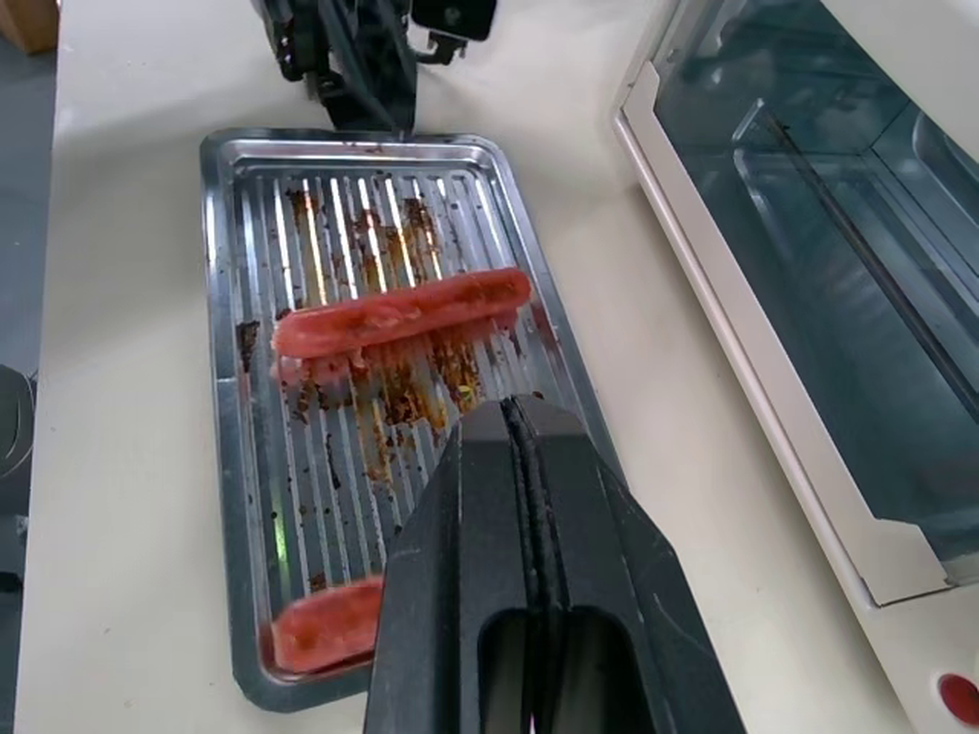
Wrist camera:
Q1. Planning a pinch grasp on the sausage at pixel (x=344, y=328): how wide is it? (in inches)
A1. 0.8

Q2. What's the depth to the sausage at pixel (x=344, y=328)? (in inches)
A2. 9.1

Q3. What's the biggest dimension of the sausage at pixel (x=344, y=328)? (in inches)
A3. 4.4

